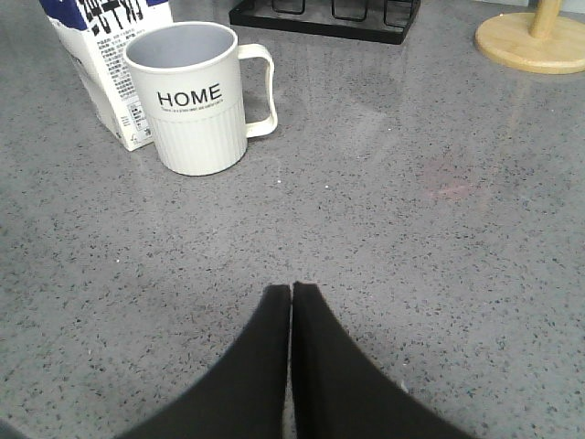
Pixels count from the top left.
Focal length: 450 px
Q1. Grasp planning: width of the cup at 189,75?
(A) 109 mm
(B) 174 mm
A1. (A) 109 mm

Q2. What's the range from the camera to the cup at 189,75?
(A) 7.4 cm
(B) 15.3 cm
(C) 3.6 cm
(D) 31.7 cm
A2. (D) 31.7 cm

